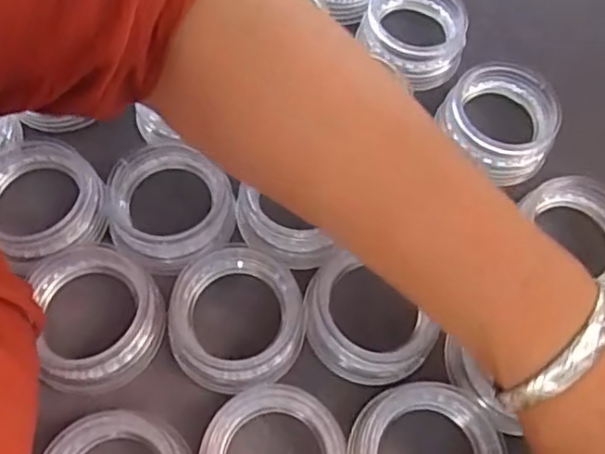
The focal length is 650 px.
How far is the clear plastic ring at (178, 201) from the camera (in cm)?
34.0
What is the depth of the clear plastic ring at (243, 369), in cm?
31.7
